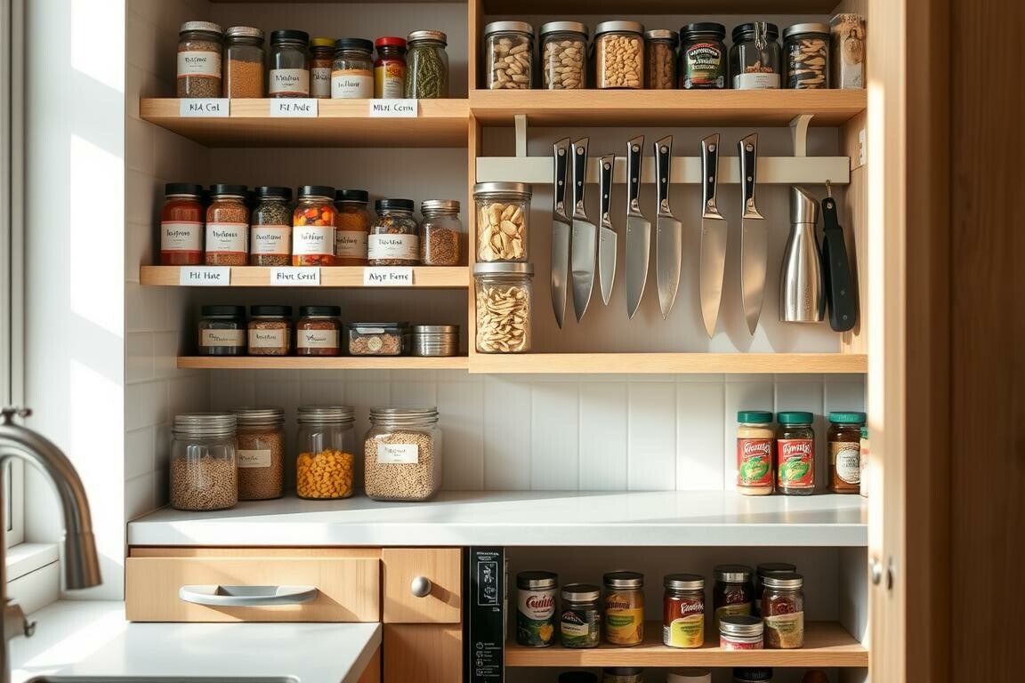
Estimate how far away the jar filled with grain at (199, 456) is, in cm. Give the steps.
Opposite edges: (203, 413), (203, 511)
Actual size ≈ 20.2 cm
Size in the image = 511 − 413 = 98 px
Focal length ≈ 1060 px
Distance = focal length × actual size ÷ size in the image = 1060 × 20.2 ÷ 98 = 218.5 cm
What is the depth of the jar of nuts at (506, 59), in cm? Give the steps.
Opposite edges: (509, 20), (509, 89)
Actual size ≈ 14.3 cm
Size in the image = 89 − 20 = 69 px
Distance = focal length × actual size ÷ size in the image = 1060 × 14.3 ÷ 69 = 219.7 cm
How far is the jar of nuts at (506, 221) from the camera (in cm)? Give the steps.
Opposite edges: (502, 181), (502, 262)
Actual size ≈ 16.6 cm
Size in the image = 262 − 181 = 81 px
Distance = focal length × actual size ÷ size in the image = 1060 × 16.6 ÷ 81 = 217.2 cm
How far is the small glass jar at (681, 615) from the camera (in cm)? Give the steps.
Opposite edges: (685, 573), (683, 649)
Actual size ≈ 14.9 cm
Size in the image = √((685 − 683)² + (649 − 573)²) = 76 px
Distance = focal length × actual size ÷ size in the image = 1060 × 14.9 ÷ 76 = 207.8 cm
